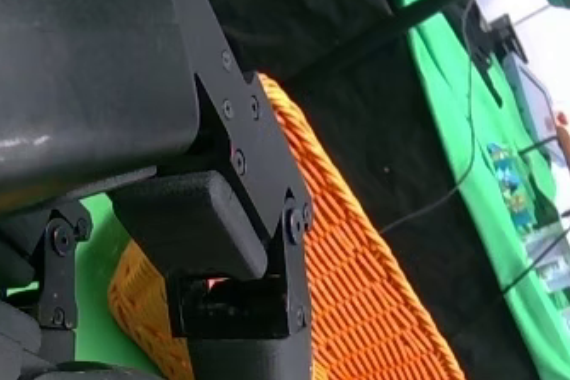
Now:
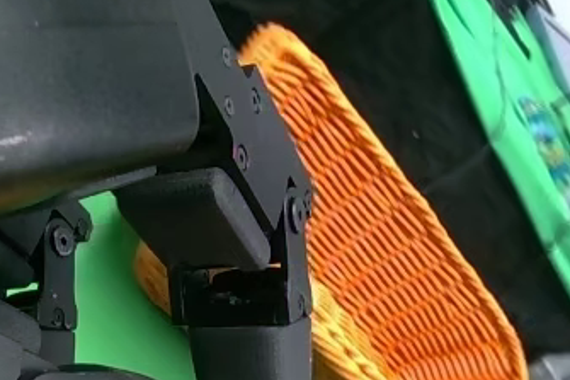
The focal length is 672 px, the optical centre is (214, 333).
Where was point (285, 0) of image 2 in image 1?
[271, 32]
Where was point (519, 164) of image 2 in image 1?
[483, 208]
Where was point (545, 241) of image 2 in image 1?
[503, 283]
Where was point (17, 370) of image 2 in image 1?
on the gripper
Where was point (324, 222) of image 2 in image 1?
hidden
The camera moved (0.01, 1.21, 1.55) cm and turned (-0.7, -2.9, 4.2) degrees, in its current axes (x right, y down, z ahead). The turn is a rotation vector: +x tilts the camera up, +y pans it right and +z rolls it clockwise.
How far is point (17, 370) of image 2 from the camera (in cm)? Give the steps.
In image 1: it moves with the camera, so can't triangulate
Estimated depth ≈ 10.1 cm
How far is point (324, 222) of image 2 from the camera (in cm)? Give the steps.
In image 1: hidden, so can't triangulate
Estimated depth ≈ 44.5 cm
